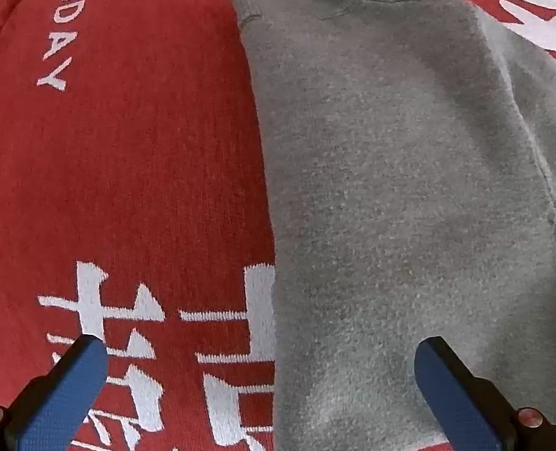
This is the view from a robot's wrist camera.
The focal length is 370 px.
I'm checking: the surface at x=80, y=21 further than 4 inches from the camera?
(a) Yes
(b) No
a
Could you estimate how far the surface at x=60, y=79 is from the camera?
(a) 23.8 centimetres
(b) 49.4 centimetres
a
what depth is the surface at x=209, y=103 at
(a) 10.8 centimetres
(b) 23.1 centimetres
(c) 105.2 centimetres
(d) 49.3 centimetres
b
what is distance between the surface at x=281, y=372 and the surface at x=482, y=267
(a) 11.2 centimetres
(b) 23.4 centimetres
a
